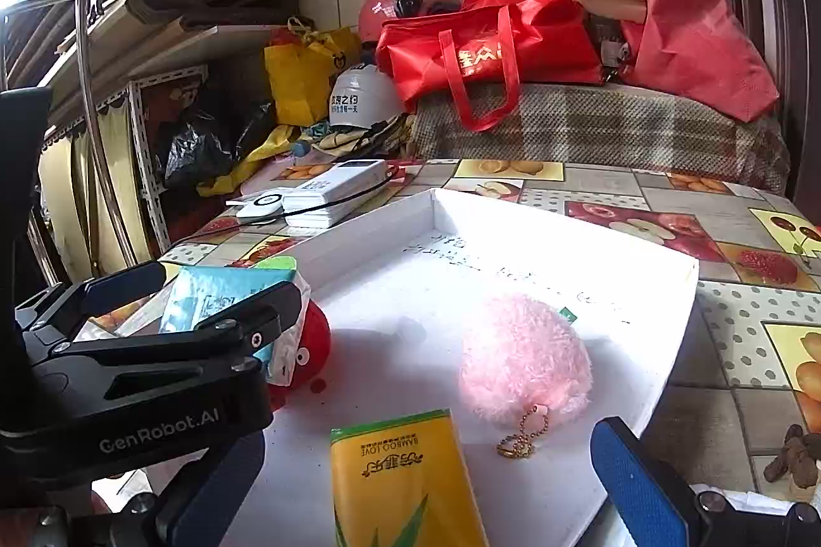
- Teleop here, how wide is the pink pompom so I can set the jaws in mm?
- Somewhere near 58 millimetres.
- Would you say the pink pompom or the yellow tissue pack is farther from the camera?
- I think the pink pompom.
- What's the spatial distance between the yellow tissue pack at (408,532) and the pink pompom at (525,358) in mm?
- Roughly 86 millimetres in a straight line.
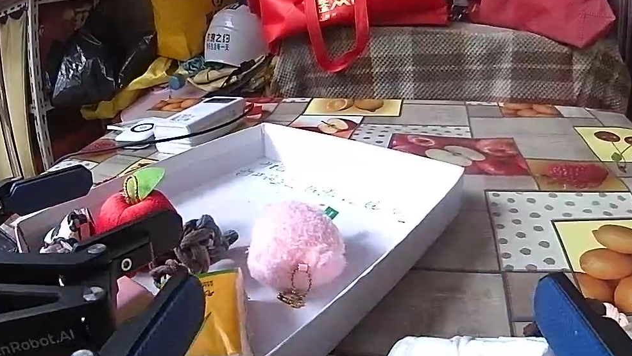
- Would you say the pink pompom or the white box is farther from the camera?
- I think the white box.
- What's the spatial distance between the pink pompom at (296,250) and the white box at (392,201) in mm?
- Roughly 141 millimetres in a straight line.
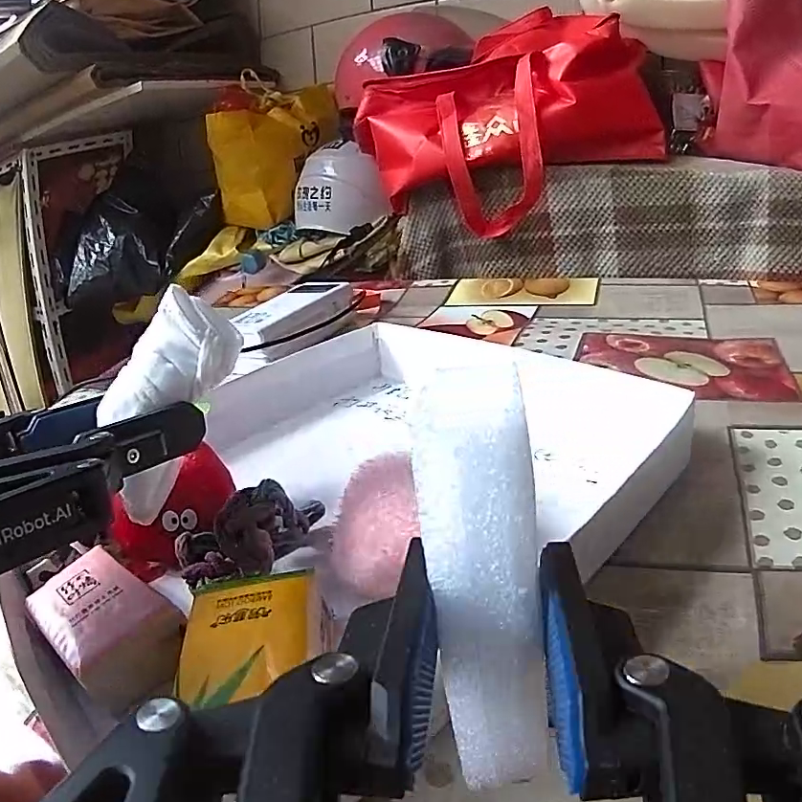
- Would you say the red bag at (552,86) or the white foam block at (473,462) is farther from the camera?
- I think the red bag.
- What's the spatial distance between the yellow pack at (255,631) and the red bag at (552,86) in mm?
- Roughly 681 millimetres in a straight line.
